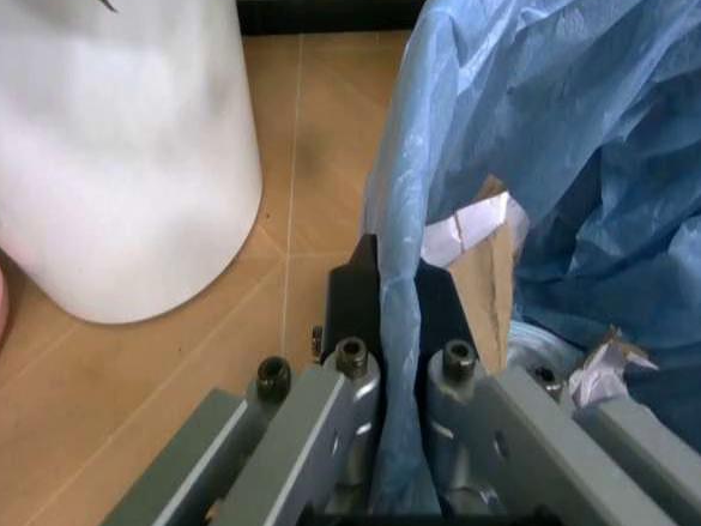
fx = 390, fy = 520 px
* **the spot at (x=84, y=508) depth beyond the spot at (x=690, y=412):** 21cm
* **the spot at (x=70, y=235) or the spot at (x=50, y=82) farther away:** the spot at (x=70, y=235)
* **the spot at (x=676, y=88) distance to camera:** 17cm
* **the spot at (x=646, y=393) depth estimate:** 22cm
